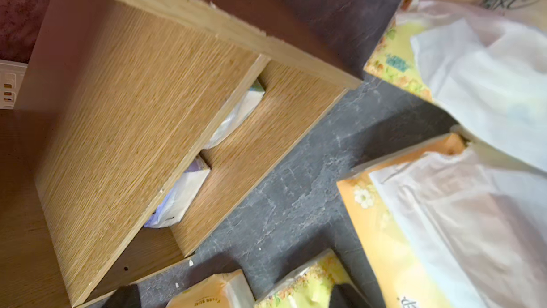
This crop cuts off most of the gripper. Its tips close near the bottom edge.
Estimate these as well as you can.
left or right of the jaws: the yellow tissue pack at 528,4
Right.

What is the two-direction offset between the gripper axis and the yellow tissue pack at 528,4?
17.3 cm right / 7.2 cm up.

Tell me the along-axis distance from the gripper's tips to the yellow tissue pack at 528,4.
About 12.6 cm.

